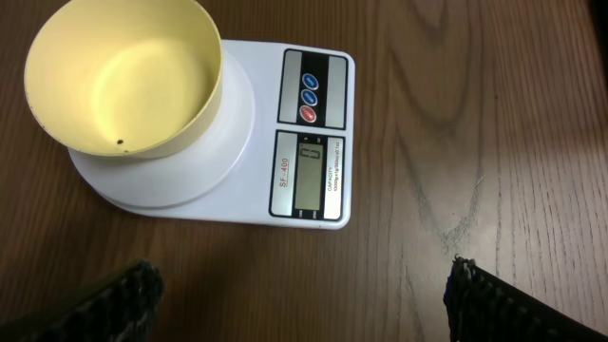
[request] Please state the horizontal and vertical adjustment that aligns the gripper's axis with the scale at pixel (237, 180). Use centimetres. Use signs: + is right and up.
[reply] (-5.1, -3.7)
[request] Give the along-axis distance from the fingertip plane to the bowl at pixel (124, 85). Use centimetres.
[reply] 16.0
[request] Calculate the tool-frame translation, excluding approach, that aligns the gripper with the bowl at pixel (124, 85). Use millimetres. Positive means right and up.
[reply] (-134, 29)
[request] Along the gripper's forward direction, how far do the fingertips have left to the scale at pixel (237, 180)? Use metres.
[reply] 0.136
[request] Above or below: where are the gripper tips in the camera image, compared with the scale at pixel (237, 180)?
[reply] below
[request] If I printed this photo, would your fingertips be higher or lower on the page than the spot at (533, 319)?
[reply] higher
